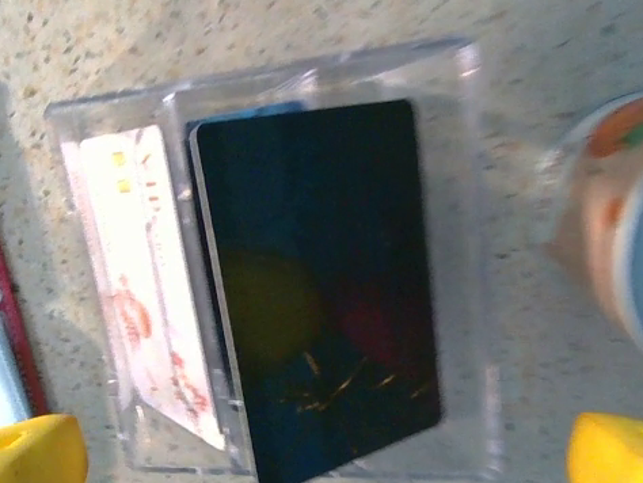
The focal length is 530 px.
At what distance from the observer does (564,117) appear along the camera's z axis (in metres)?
0.169

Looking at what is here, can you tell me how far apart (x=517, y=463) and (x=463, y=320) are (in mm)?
61

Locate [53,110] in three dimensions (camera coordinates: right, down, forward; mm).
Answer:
(-88, -43, 173)

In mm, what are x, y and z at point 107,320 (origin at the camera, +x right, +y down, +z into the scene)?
(-76, 28, 188)

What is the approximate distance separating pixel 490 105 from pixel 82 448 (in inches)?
5.77

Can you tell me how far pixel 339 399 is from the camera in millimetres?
127

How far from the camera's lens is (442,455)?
197mm

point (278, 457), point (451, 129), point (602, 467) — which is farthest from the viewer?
point (451, 129)

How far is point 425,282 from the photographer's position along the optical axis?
5.34 inches

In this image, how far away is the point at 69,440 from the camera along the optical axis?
3.46 inches

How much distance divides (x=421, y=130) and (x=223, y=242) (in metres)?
0.086

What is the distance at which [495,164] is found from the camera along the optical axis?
6.82 inches

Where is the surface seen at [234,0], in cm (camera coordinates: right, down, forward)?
(-2.7, -7.5, 16.4)

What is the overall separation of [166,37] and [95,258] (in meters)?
0.078

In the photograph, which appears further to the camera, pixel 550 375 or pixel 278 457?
pixel 550 375

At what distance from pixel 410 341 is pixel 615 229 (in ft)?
0.178

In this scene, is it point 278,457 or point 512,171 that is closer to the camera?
point 278,457

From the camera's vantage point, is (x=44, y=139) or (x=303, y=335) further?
(x=44, y=139)

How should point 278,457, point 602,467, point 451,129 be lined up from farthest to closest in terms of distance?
point 451,129, point 278,457, point 602,467

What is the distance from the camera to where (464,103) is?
0.555 feet

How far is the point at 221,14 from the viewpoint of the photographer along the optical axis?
6.50 inches

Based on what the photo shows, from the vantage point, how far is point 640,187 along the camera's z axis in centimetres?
11.5

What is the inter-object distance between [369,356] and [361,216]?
34mm
